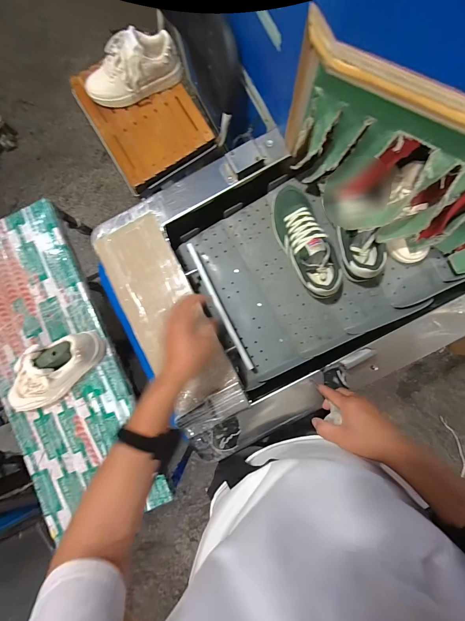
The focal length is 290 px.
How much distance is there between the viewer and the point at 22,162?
1.443m

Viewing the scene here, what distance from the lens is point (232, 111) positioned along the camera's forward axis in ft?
2.492

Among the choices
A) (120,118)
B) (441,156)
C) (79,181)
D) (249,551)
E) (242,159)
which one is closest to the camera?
(249,551)

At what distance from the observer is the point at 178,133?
0.802 metres

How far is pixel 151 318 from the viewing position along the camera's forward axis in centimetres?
65.5

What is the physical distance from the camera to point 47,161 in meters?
1.459

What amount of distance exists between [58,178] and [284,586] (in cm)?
178.6

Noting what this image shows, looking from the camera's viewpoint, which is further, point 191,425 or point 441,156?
point 191,425

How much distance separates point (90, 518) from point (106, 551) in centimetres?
4.3

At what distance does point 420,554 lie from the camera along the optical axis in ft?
0.978

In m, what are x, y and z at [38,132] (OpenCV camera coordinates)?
(-0.978, -0.897, 1.455)

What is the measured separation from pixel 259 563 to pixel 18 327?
0.787 meters

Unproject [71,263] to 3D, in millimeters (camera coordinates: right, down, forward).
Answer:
(-420, -123, 752)

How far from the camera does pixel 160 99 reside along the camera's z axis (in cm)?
80.9

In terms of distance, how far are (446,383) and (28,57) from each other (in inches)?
105.93

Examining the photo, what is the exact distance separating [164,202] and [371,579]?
2.282 ft

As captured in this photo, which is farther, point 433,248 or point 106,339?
point 106,339

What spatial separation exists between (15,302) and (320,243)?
2.516 ft

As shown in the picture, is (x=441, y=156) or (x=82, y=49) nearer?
(x=441, y=156)

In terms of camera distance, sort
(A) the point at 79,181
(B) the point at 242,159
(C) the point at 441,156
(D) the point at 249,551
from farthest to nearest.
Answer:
(A) the point at 79,181 > (B) the point at 242,159 > (C) the point at 441,156 > (D) the point at 249,551

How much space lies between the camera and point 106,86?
761 mm

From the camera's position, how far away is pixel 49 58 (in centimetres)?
151.9

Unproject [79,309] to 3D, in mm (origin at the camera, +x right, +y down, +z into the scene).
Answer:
(-395, -3, 744)
